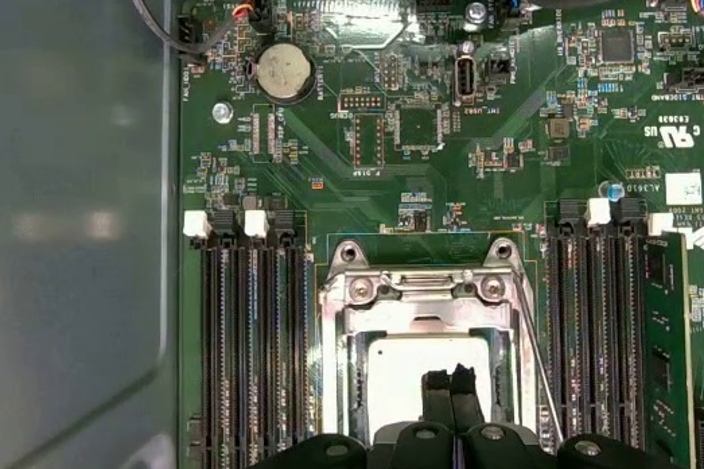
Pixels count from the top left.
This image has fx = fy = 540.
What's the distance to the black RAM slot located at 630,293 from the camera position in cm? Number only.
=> 18.7
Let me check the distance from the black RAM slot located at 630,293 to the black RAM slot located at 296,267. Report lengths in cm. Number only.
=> 11.8
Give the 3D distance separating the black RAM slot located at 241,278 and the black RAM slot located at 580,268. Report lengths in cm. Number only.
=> 12.1
